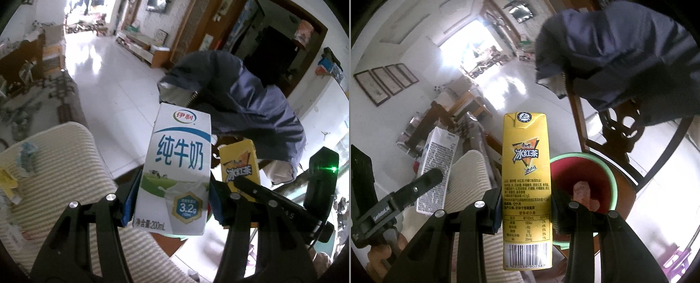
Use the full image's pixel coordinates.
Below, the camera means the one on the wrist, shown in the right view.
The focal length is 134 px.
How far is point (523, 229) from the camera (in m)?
0.08
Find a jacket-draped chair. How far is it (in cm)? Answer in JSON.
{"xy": [624, 130], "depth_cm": 31.6}
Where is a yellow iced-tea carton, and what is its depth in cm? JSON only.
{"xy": [527, 192], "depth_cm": 8.9}
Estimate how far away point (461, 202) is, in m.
0.34
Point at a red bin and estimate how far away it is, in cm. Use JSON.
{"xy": [602, 174], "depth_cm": 29.0}
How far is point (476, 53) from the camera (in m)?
3.98
